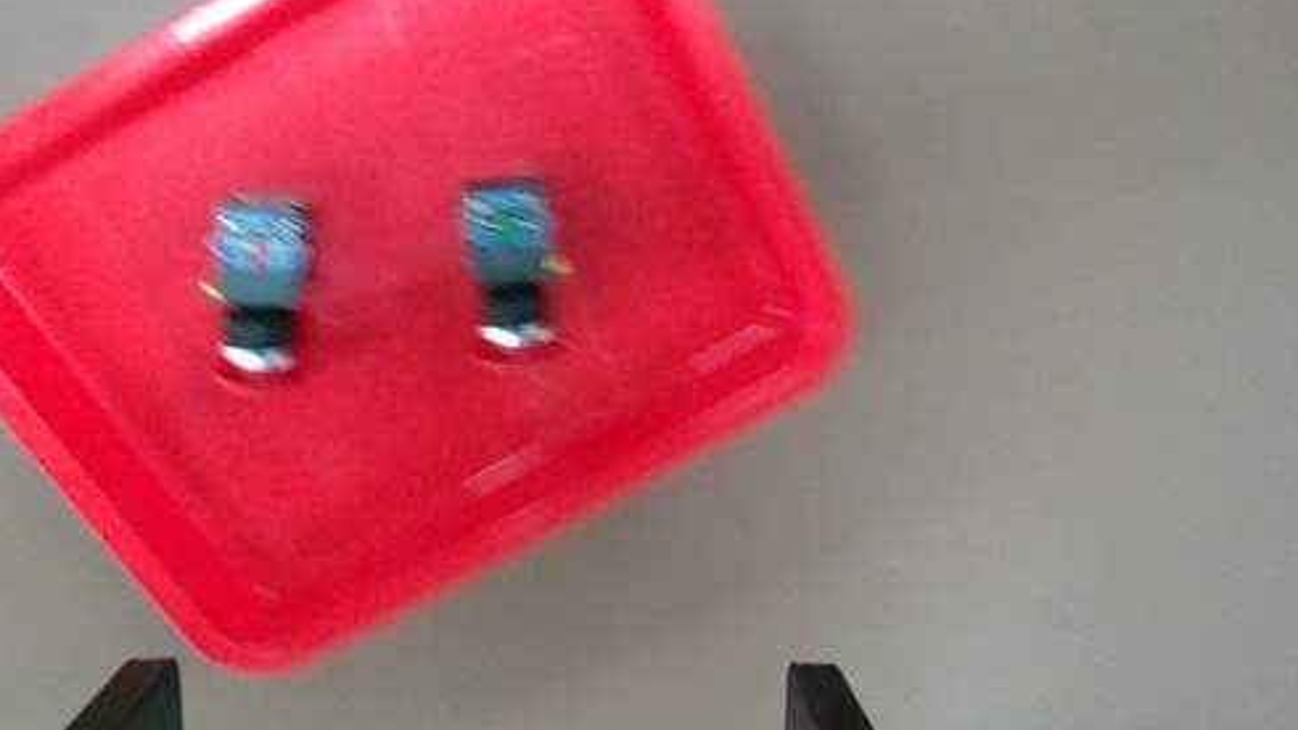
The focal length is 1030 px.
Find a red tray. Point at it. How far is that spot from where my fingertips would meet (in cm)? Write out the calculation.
Where the fingertips would meet: at (488, 684), depth ≈ 16.4 cm
Red tray: at (506, 19), depth ≈ 41.8 cm
Ahead = object depth − fingertip depth = 41.8 − 16.4 = 25.4 cm
Right of the fingertips ≈ -0.9 cm
Down from the fingertips ≈ -17.5 cm
Total distance = √(ahead² + right² + down²) = √(25.4² + (-0.9)² + (-17.5)²) = 30.9 cm
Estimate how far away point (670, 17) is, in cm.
40.4
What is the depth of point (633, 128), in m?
0.438
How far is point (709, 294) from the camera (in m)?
0.465
